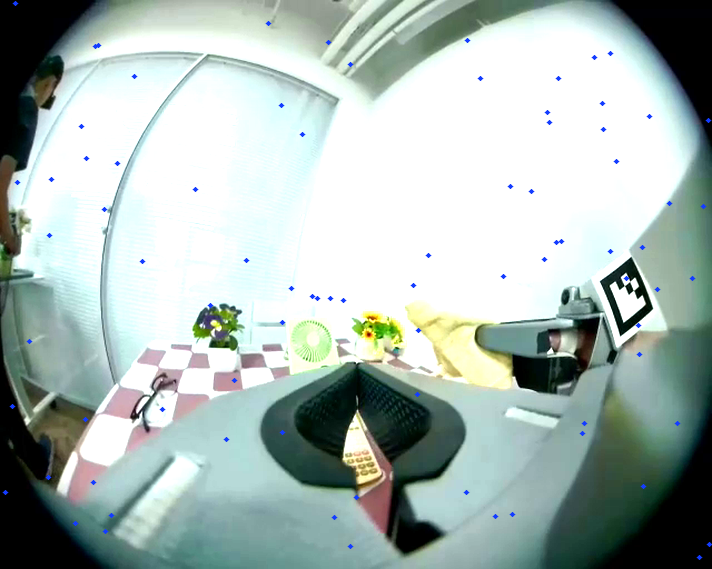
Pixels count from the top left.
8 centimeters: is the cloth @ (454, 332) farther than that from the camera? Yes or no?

yes

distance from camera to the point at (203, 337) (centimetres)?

That's 27.1 centimeters.

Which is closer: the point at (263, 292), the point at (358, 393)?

The point at (358, 393) is closer to the camera.

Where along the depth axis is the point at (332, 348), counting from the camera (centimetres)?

About 42.8 centimeters.

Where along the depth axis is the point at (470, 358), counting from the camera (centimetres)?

It's roughly 15.4 centimeters from the lens.

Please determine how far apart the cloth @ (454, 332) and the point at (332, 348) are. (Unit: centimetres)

I get 33.2 centimeters.

